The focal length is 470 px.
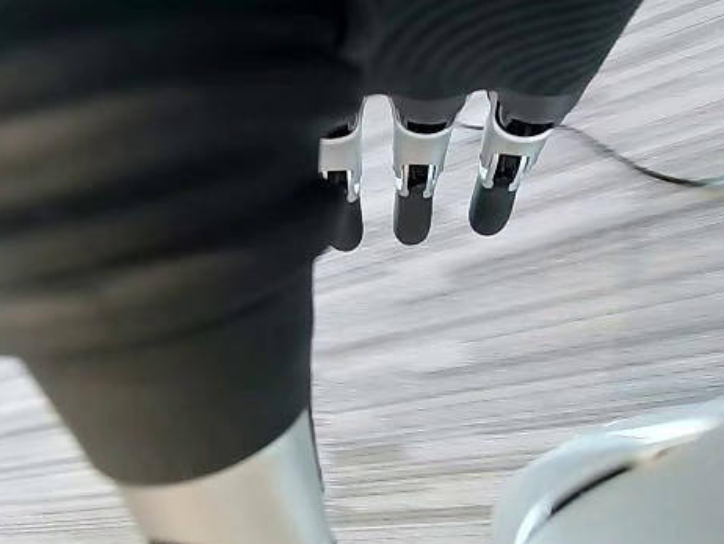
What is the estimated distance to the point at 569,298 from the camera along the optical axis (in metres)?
0.550

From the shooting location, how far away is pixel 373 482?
2.020 ft

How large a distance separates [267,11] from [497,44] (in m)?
0.044

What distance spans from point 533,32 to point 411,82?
0.022 meters

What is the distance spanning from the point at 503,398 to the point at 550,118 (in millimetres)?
497

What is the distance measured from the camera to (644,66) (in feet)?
1.865

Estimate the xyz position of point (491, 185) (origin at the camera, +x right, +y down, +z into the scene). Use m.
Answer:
(0.044, -0.029, 0.158)

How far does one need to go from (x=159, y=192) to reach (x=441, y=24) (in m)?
0.049

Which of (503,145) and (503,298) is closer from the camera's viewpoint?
(503,145)

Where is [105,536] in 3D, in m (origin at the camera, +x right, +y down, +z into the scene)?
(-0.445, 0.462, 0.832)

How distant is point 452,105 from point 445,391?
20.68 inches

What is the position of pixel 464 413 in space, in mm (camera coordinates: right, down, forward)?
(128, 176, 579)

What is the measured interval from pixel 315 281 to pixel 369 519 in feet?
1.109

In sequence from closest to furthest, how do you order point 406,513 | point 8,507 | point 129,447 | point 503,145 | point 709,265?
point 129,447, point 503,145, point 709,265, point 406,513, point 8,507

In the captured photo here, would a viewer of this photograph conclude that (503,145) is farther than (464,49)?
Yes

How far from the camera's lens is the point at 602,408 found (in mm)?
505

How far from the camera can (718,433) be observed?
24.6cm

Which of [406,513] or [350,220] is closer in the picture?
[350,220]

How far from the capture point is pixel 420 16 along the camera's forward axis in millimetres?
70

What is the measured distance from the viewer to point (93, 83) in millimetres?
46

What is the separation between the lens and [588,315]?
53.5 centimetres

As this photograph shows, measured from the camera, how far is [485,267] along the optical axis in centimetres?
60.9

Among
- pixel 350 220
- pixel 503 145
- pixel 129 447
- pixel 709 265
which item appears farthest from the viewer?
pixel 709 265
